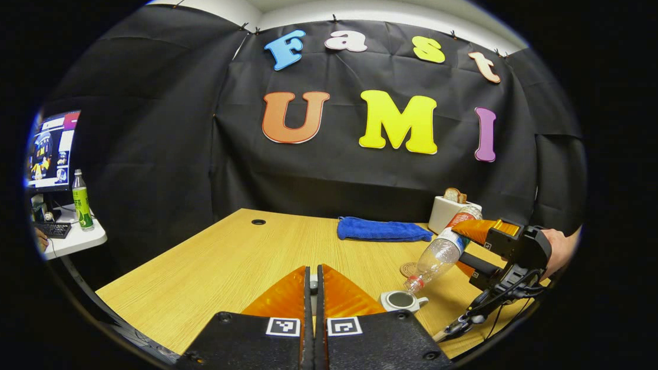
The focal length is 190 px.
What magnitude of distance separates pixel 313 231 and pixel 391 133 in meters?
0.53

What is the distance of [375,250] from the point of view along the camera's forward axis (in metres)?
0.49

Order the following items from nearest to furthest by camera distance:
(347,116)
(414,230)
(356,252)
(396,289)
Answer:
(396,289) < (356,252) < (414,230) < (347,116)

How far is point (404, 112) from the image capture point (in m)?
0.70

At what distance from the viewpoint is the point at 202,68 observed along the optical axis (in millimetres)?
586

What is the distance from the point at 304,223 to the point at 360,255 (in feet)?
0.89

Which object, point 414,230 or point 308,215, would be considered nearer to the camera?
point 414,230

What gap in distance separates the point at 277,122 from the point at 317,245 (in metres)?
0.61

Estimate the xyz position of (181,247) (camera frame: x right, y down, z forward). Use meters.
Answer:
(-0.352, 0.169, 0.327)

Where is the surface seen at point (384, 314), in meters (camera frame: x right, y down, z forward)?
(0.029, 0.070, 0.067)

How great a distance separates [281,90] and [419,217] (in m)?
0.91

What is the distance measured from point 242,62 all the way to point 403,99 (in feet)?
2.82

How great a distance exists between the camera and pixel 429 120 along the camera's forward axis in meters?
0.68

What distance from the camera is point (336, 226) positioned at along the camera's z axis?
670 mm

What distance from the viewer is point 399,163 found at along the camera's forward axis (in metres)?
0.71

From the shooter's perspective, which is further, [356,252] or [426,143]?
[426,143]

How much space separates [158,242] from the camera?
50.2 cm

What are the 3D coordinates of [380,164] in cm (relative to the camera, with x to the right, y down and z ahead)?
(20.5, -9.1, 72.0)

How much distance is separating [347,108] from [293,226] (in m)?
0.58

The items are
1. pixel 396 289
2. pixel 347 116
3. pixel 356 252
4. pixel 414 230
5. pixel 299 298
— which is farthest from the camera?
pixel 347 116

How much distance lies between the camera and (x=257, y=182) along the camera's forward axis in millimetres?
783

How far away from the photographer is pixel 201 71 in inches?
23.24
